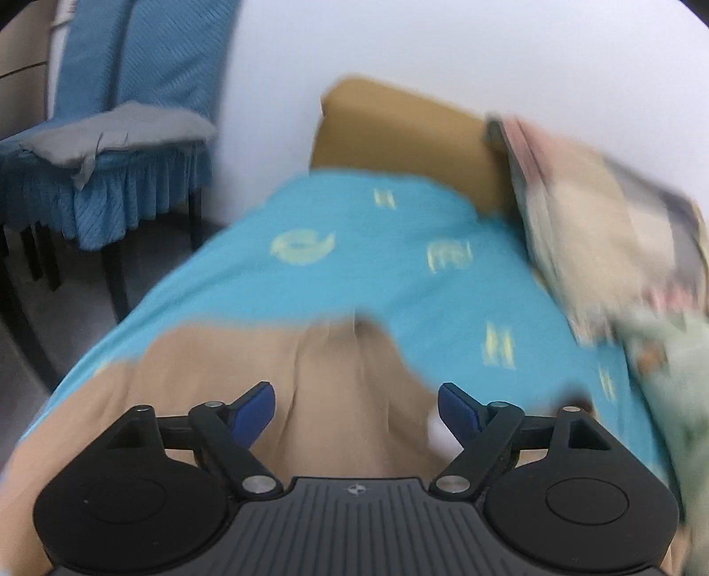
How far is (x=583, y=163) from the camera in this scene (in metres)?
0.450

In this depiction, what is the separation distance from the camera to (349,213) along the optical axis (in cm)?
41.7

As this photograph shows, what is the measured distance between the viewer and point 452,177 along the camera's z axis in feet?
1.894

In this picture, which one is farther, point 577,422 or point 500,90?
point 500,90

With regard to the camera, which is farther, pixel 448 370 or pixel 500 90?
pixel 500 90

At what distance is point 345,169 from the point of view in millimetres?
617

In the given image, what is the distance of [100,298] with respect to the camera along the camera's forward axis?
70.0 centimetres

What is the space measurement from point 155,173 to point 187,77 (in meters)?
0.305

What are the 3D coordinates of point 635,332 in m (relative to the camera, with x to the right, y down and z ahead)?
(0.435, 0.039, 0.382)

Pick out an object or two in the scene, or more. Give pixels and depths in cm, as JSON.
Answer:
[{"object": "blue-covered chair", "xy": [111, 196], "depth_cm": 47.1}]

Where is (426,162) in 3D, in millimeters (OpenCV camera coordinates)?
(130, -274, 576)

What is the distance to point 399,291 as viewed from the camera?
1.055 feet

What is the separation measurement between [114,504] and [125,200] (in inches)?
26.86

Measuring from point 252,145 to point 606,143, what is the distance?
90.8 cm

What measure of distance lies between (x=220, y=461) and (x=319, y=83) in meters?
0.812

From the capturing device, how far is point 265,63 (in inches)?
24.98

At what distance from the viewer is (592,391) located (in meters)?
0.304
